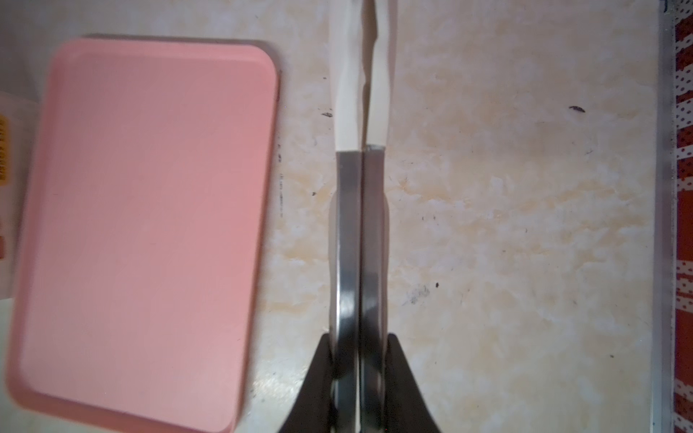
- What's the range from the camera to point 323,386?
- 6.8 cm
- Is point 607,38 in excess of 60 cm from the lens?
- no
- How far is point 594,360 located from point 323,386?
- 27.7 cm
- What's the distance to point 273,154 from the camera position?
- 25.3 cm
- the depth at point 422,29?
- 24.4 cm
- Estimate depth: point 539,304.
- 22.0 cm
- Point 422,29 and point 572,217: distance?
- 22.0 cm
